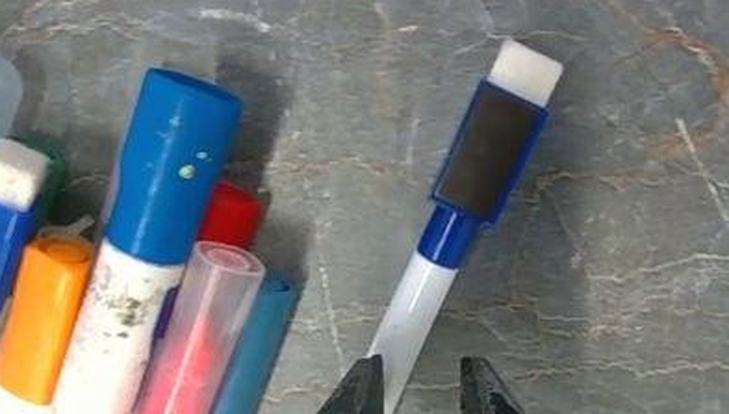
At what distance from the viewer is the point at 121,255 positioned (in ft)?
0.463

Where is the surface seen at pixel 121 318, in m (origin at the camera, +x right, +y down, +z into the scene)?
(-0.042, 0.020, 0.143)

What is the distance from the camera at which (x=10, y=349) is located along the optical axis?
153mm

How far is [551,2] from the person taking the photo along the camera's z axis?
144 millimetres

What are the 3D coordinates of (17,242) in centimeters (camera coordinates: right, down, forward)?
(-6.1, 0.7, 14.6)

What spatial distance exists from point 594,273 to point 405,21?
0.194ft

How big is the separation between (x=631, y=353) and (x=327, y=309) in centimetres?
6.1

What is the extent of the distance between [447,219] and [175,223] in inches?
1.83

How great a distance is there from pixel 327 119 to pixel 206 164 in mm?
27

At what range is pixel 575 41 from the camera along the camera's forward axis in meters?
0.145

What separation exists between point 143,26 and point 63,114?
24 mm

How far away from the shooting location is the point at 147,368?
0.492ft

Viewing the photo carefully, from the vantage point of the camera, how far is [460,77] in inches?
5.87

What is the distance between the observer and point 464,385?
14.2 centimetres

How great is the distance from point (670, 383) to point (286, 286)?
78 mm

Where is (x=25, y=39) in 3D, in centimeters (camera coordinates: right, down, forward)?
(-6.4, -3.1, 16.1)

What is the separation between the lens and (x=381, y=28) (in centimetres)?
15.0

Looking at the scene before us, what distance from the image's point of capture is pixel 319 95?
0.154 metres
